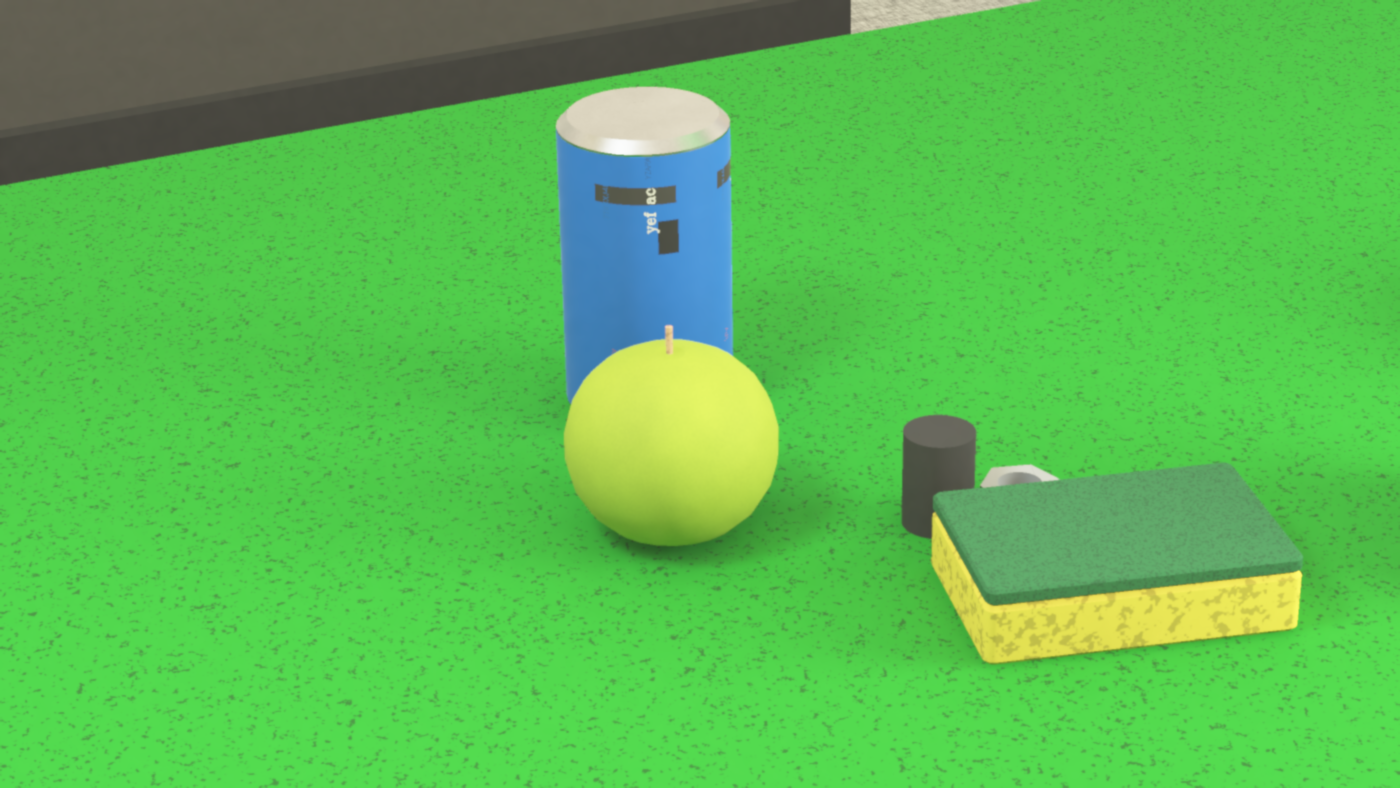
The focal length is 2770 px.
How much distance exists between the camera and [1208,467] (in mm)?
984

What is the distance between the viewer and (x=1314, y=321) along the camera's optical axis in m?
1.162

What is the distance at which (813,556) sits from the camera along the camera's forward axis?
0.990 meters

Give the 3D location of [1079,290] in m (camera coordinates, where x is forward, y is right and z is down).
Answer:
(1.194, 0.163, -0.045)

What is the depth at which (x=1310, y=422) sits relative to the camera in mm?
1079

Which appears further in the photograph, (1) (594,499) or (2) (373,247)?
(2) (373,247)

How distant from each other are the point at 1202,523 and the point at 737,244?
1.161 feet

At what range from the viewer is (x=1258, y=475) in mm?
1040

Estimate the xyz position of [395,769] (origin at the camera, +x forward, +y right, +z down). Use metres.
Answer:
(0.873, -0.096, 0.118)

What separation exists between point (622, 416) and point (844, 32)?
114.7 centimetres

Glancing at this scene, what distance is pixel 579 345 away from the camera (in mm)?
1071

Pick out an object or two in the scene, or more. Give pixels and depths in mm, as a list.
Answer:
- sponge (1114,562): 924 mm

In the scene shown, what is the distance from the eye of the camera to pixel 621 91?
1.072 metres

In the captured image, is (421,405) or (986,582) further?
(421,405)

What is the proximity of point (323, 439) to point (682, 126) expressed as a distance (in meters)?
0.188

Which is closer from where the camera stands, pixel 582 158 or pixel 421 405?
pixel 582 158

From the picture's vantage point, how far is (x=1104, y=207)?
1278 millimetres

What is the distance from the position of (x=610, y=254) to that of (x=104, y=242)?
321mm
